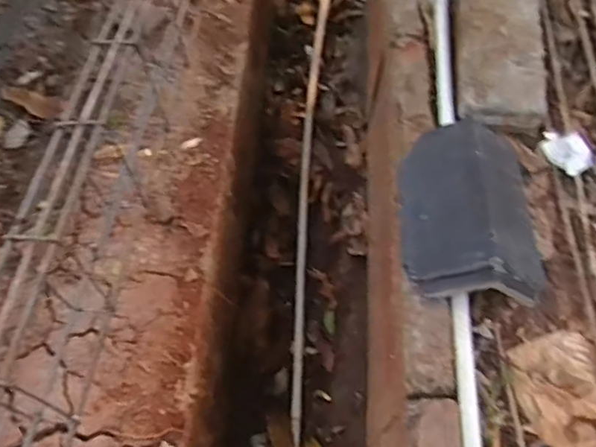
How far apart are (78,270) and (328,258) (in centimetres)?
70.5

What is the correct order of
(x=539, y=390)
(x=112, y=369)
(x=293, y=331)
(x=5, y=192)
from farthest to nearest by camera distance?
(x=293, y=331) → (x=5, y=192) → (x=112, y=369) → (x=539, y=390)

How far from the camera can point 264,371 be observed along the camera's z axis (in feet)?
4.742

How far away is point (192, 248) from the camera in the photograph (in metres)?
1.220

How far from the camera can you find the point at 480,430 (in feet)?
2.774

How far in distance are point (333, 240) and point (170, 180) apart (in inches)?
20.96

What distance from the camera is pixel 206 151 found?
1.334 m

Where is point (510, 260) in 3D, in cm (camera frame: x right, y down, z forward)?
(34.5, 6.0, 92.3)

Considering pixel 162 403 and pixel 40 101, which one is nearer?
pixel 162 403

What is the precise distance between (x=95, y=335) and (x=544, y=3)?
46.33 inches

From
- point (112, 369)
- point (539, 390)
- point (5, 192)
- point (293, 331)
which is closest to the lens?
point (539, 390)

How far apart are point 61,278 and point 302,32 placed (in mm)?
1205

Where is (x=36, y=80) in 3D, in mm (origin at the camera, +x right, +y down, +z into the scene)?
(-613, -337, 1359)

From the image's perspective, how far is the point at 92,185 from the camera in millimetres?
1233

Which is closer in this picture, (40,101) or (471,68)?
(471,68)

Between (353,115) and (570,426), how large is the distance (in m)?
1.176

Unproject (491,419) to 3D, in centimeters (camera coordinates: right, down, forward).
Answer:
(30.1, 30.5, 88.7)

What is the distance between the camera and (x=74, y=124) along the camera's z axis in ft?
2.838

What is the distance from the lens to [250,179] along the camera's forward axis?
1630 millimetres

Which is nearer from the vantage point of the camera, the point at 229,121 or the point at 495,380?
the point at 495,380

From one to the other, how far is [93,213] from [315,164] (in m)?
0.714

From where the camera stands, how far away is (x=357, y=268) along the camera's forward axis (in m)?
1.593

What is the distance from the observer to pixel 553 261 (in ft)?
3.388
